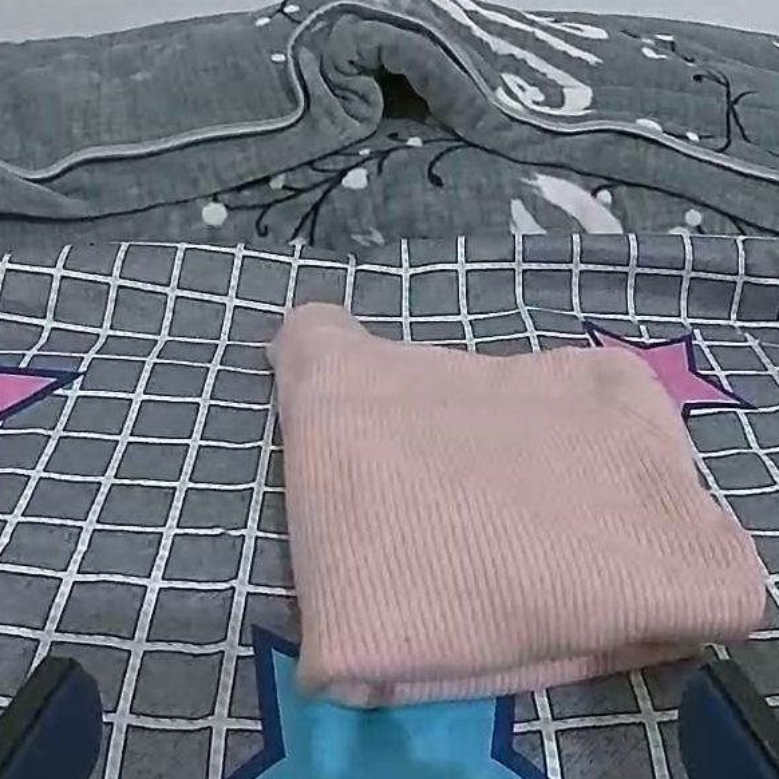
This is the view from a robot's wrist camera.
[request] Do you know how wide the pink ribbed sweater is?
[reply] 18 centimeters.
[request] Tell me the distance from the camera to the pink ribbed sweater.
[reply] 32 centimeters.
